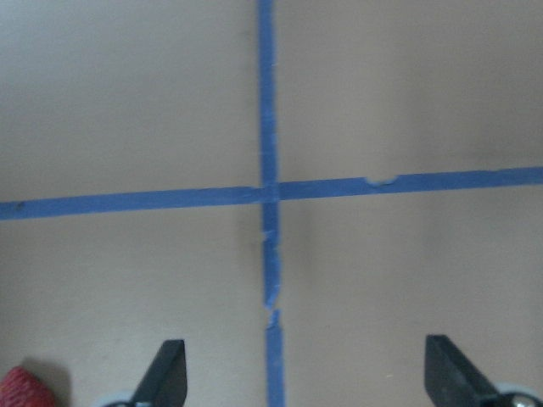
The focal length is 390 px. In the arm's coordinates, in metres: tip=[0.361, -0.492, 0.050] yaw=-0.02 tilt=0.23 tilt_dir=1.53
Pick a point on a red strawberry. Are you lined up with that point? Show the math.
Red strawberry: at (21, 390)
Going straight down, the gripper lands at: (296, 323)
Error right in the picture ≈ -0.138 m
Error up in the picture ≈ -0.027 m
Picture right, in the arm's axes = (cos(yaw), sin(yaw)) = (cos(-0.02), sin(-0.02)) = (1.000, -0.020)
Picture up, in the arm's axes = (-sin(yaw), cos(yaw)) = (0.020, 1.000)
Move = error right * picture right + error up * picture up = -0.138 * (1.000, -0.020) + (-0.027) * (0.020, 1.000) = (-0.139, -0.024) m
New position = tip + move = (0.361, -0.492) + (-0.139, -0.024) = (0.222, -0.516) m
Distance to move = sqrt((-0.139)^2 + (-0.024)^2) = 0.141 m
Lined up (within 0.02 m)? 0.141 >= 0.02, so no
